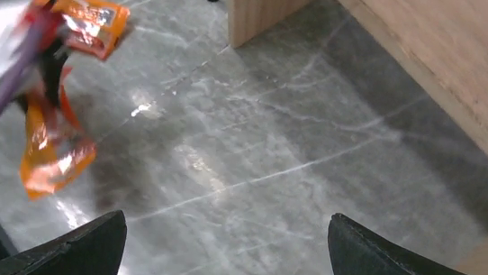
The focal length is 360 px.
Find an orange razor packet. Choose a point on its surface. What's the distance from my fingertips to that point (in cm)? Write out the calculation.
Where the fingertips would meet: pixel (223, 220), depth ≈ 14.9 cm
Orange razor packet: pixel (58, 153), depth ≈ 32.9 cm
Ahead = object depth - fingertip depth = 32.9 - 14.9 = 18.0 cm
Right of the fingertips ≈ -16.1 cm
Down from the fingertips ≈ -4.0 cm
Straight-line distance = √(ahead² + right² + down²) = √(18.0² + (-16.1)² + (-4.0)²) = 24.5 cm
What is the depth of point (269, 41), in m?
0.470
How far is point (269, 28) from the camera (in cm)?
47.5
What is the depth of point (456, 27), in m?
0.227
